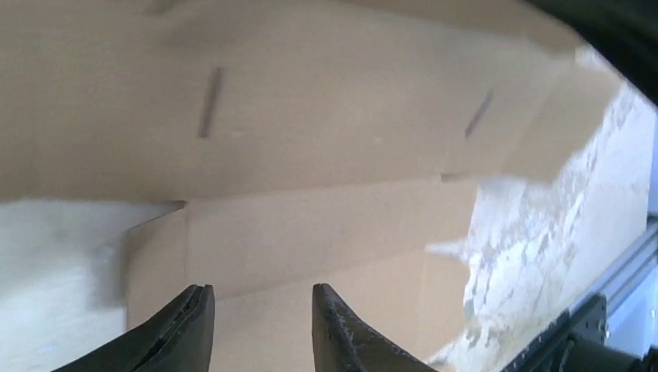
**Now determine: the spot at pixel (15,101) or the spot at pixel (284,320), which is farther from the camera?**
the spot at pixel (284,320)

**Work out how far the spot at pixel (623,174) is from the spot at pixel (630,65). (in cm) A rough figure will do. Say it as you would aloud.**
forty-six centimetres

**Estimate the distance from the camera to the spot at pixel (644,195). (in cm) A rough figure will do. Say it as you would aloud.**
sixty-one centimetres

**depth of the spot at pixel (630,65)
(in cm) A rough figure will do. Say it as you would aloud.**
sixteen centimetres

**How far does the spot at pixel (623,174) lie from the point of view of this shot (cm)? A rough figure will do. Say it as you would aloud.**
fifty-five centimetres

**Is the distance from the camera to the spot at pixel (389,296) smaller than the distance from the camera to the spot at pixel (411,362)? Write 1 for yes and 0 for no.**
0

